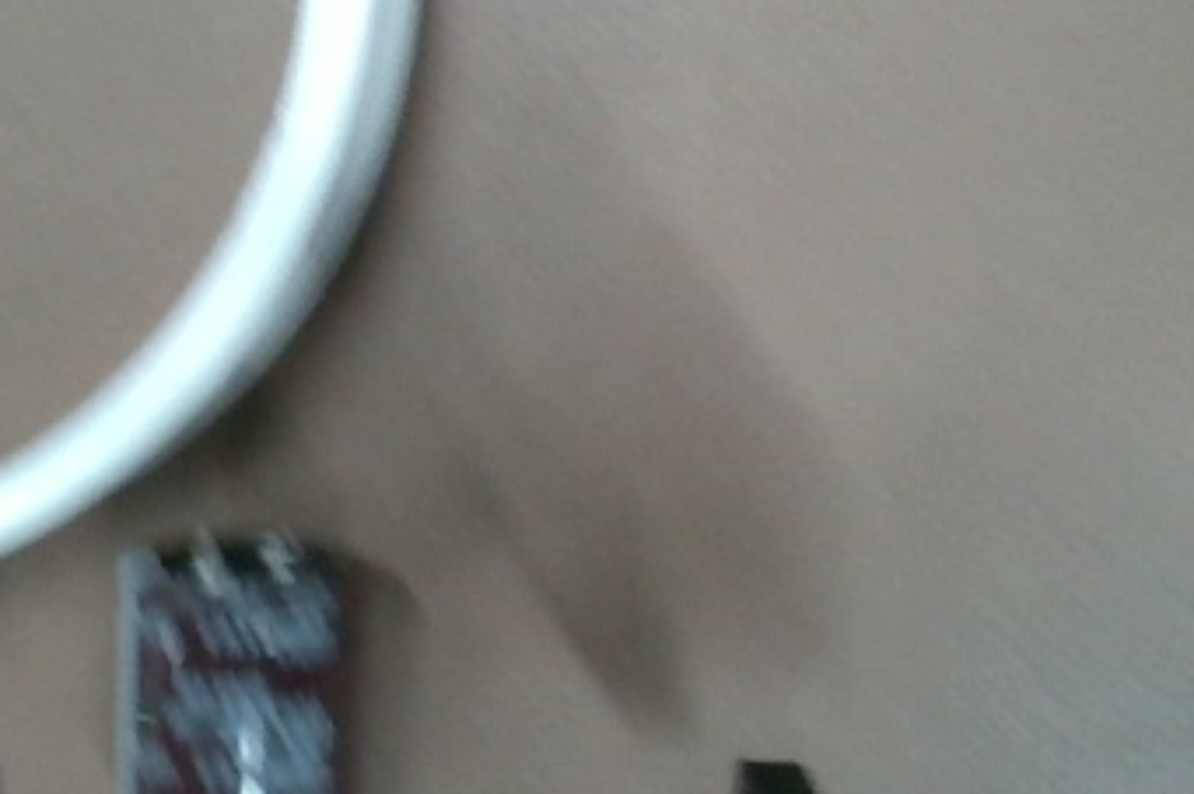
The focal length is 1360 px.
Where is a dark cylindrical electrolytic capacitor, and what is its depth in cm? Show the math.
Location: (232, 627)
Edges: (120, 760), (341, 760)
Size in pixels = 341 − 120 = 221 px
True size ≈ 2.6 cm
Distance = focal length × true size / size in pixels = 1360 × 2.6 / 221 = 16.0 cm
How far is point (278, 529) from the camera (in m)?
0.178
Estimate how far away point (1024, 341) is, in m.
0.162
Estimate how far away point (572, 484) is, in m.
0.172
